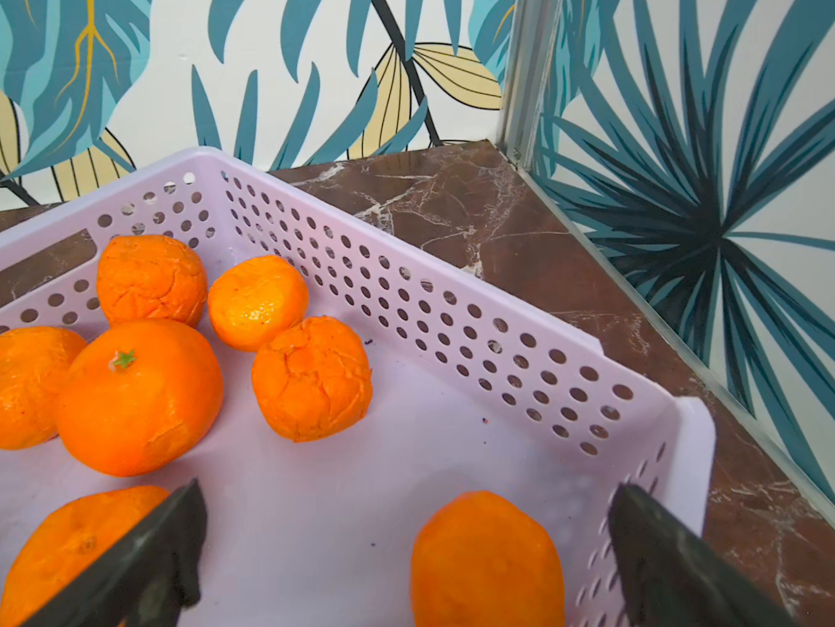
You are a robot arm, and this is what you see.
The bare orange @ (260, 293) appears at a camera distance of 25 cm.
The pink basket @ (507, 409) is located 15 cm from the end effector's fingertips.
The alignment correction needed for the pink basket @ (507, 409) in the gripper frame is 6 cm to the right and 8 cm down.
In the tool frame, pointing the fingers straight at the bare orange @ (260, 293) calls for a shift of 9 cm to the left and 4 cm down.
